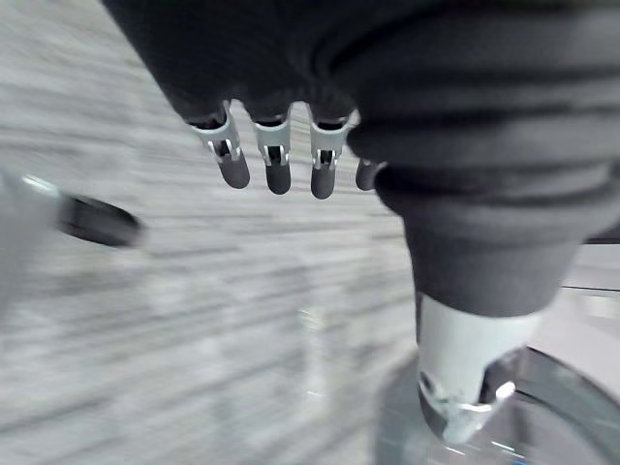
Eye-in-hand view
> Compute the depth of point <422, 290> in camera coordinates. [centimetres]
7.6 cm
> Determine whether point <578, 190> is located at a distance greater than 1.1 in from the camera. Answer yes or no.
yes
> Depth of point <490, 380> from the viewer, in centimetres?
7.9 cm
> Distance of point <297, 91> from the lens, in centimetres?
8.6 cm
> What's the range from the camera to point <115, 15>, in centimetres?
7.2 cm
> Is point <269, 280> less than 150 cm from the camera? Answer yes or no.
yes
